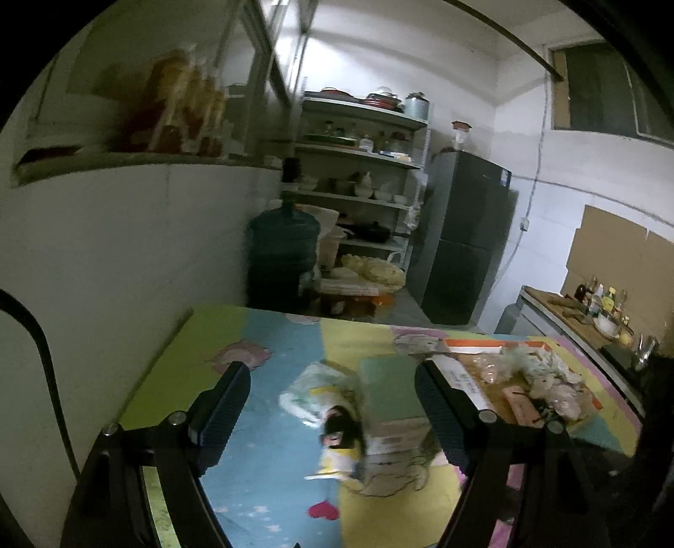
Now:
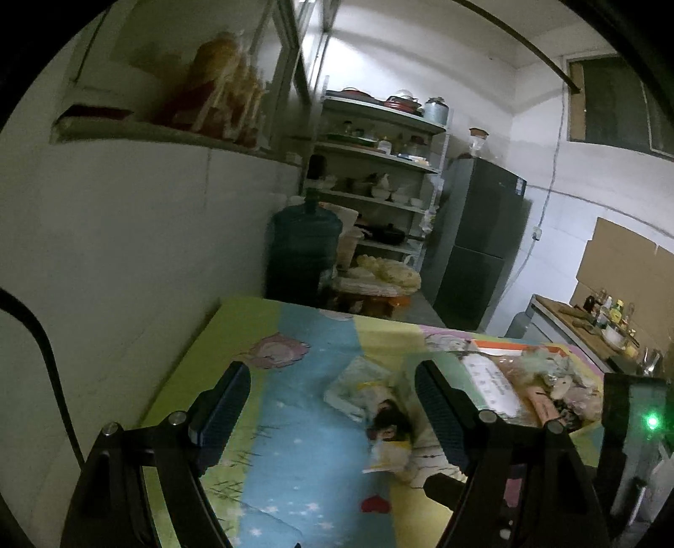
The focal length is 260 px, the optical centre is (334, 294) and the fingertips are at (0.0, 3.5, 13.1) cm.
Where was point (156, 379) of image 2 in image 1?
[127, 387]
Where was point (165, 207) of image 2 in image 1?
[124, 226]
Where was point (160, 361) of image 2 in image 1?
[131, 371]
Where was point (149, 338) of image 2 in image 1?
[119, 349]
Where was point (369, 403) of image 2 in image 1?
[320, 409]
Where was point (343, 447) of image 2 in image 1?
[294, 452]
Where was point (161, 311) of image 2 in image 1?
[129, 323]
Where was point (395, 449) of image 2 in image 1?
[340, 456]
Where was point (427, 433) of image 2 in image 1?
[382, 439]
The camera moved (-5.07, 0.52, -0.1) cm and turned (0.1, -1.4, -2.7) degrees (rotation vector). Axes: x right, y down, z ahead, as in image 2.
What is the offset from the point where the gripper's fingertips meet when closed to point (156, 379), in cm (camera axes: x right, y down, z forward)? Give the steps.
Match in image 1: (127, 387)
Lens distortion: too large to triangulate
Estimated depth ~ 23.1 cm
Right of the camera ~ -20.2 cm
Down from the camera ~ 9.6 cm
Offset = (right, down, depth) - fingertips = (-20.2, 9.6, 23.1) - (0.0, 3.5, 13.1) = (-20.2, 6.1, 10.0) cm
Between the fingers? no
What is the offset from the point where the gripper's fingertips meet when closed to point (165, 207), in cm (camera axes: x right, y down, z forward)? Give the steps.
Match in image 1: (124, 226)
Lens distortion: too large to triangulate
Estimated depth ~ 22.0 cm
Right of the camera ~ -17.8 cm
Down from the camera ~ -9.2 cm
Offset = (right, down, depth) - fingertips = (-17.8, -9.2, 22.0) - (0.0, 3.5, 13.1) = (-17.8, -12.7, 8.9) cm
Between the fingers? no
